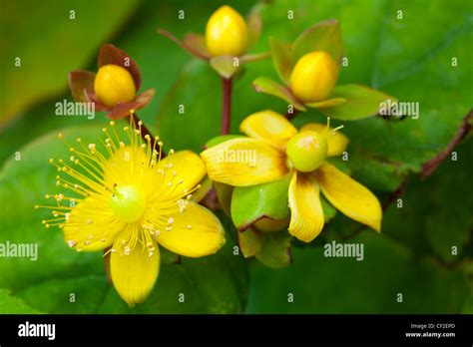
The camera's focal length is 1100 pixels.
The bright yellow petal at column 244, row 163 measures 7 mm across.
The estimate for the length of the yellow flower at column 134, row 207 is 28 mm.
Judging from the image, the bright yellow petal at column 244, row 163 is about 12 mm long.
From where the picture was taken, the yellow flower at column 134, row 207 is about 165 mm away.
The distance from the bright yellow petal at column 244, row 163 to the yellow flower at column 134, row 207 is 18 mm.
